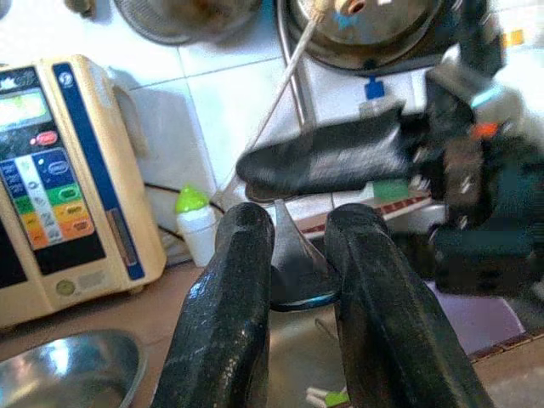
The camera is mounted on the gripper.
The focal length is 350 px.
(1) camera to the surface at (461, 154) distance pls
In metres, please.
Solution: It's roughly 0.132 metres from the lens.
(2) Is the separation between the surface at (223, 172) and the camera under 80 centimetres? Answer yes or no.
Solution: Yes.
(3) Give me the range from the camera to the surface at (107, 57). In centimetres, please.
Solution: About 51.2 centimetres.
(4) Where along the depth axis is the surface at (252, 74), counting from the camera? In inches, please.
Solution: Somewhere near 21.9 inches.
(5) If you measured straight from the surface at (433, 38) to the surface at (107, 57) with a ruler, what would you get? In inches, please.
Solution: Approximately 20.1 inches.
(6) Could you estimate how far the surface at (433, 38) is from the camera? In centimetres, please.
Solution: About 54.3 centimetres from the camera.
